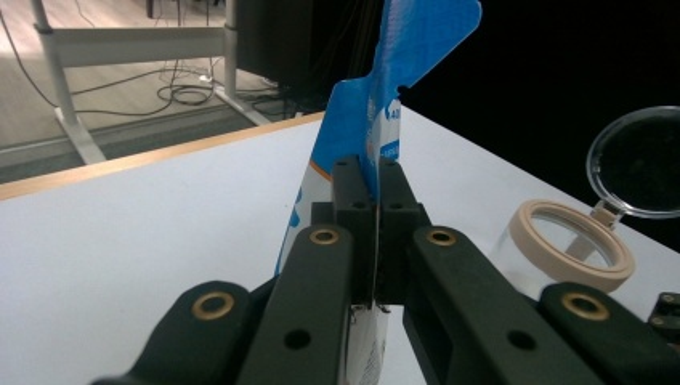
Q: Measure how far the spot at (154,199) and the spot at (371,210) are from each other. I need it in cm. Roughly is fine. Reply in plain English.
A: ~30 cm
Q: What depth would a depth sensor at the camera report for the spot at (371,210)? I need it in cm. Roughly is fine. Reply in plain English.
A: 9 cm.
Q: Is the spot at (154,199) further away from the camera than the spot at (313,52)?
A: No.
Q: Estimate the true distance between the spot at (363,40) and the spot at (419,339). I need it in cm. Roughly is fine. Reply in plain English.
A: Roughly 161 cm in a straight line.
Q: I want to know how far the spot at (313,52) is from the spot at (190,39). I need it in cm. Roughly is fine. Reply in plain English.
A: They're about 59 cm apart.
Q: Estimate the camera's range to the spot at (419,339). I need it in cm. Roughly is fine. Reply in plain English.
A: Looks like 8 cm.
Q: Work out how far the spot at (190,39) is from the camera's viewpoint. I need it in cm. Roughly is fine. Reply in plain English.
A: 164 cm or so.
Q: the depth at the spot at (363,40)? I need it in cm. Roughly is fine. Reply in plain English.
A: About 153 cm.
